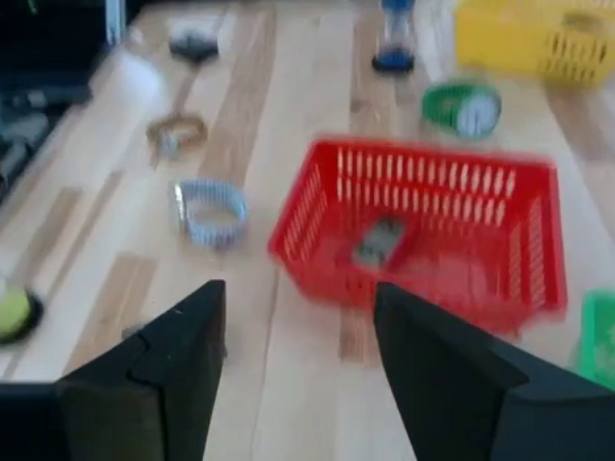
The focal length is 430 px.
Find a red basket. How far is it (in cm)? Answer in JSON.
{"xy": [416, 237], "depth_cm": 30.5}
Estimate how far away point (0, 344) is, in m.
0.299
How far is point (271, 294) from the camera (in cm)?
29.5
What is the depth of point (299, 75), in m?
0.470
